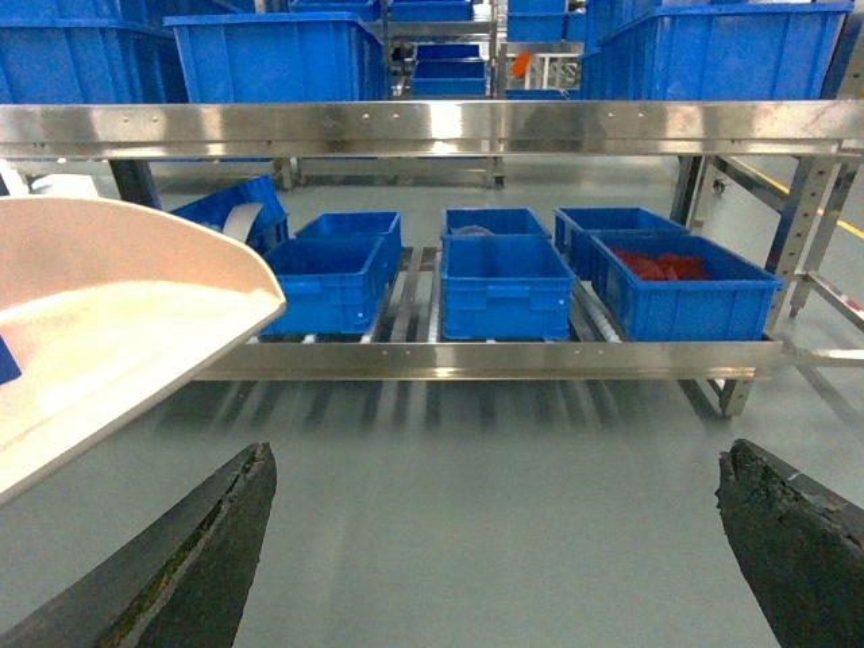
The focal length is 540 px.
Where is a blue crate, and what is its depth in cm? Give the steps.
Location: (726, 307)
Edge pixels: (593, 286), (776, 290)
Span in the image = sqrt((776 - 593)^2 + (290 - 286)^2) = 183 px
True span: about 46.6 cm
Distance from the camera = focal length * true span / span in the image = 540 * 46.6 / 183 = 137.5 cm
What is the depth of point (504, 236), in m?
1.622
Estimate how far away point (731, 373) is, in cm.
128.9
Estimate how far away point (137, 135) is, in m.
1.025
